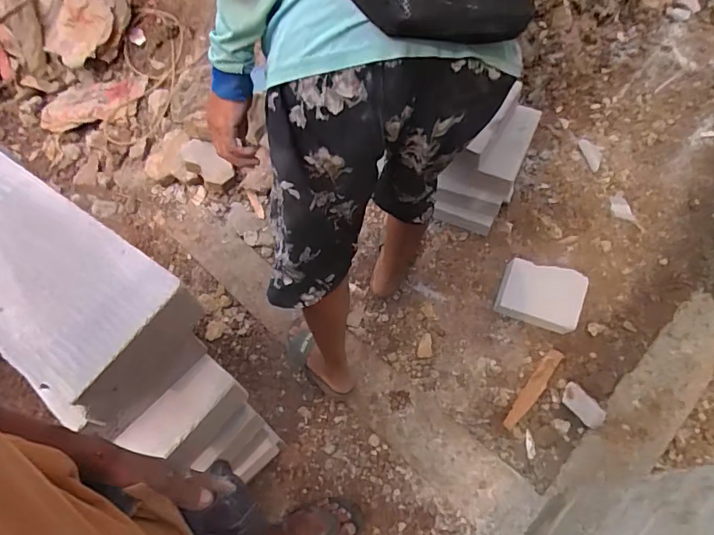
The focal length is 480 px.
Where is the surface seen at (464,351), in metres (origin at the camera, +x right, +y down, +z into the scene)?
(0.314, 0.245, 1.408)

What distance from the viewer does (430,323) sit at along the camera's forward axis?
1437mm

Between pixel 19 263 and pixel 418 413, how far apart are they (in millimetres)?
1019

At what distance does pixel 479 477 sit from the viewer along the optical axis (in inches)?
49.04

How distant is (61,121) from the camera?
6.724 feet

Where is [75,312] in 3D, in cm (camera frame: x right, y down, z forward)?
(-36.4, 5.9, 60.8)

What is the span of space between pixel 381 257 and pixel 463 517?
74.0cm

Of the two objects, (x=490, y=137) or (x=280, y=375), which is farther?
(x=280, y=375)

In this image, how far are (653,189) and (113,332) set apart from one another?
5.884ft

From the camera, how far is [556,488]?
1231 mm

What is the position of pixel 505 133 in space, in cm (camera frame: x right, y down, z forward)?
(36.8, -33.3, 119.3)

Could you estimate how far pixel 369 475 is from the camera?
1.272 metres

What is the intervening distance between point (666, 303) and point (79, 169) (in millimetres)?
2202

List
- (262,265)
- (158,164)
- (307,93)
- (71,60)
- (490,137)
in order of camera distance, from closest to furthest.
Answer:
(307,93) → (490,137) → (262,265) → (158,164) → (71,60)

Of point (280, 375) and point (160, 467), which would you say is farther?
point (280, 375)

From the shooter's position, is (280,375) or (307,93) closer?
(307,93)

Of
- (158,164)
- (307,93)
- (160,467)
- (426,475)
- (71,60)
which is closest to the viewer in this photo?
(160,467)

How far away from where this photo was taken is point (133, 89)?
2037 millimetres

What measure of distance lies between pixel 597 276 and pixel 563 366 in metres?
0.341

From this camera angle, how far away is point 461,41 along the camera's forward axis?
1.831 feet

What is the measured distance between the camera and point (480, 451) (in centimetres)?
128.5

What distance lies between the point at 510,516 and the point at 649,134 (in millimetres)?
1487

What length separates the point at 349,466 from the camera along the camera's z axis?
1.287 meters
